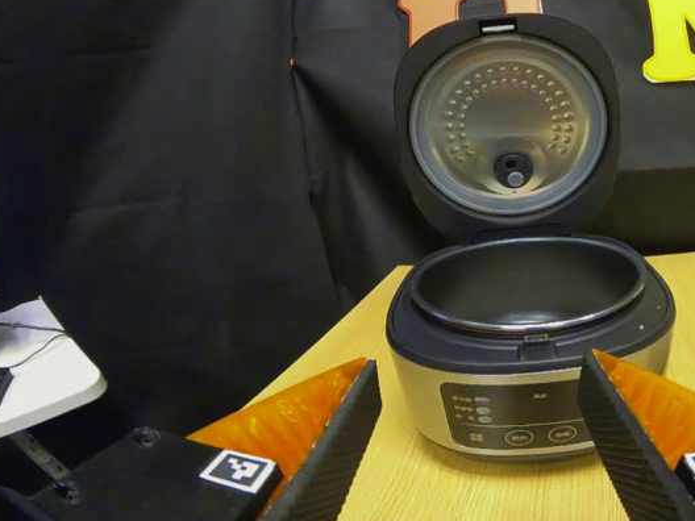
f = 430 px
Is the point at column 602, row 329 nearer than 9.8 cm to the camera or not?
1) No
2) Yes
1) No
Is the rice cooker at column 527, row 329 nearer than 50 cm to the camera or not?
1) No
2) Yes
2) Yes
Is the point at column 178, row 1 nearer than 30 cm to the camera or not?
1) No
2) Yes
1) No
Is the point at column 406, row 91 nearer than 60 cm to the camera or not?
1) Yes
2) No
1) Yes
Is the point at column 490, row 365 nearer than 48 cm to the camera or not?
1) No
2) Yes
2) Yes
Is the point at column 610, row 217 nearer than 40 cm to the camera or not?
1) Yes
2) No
2) No
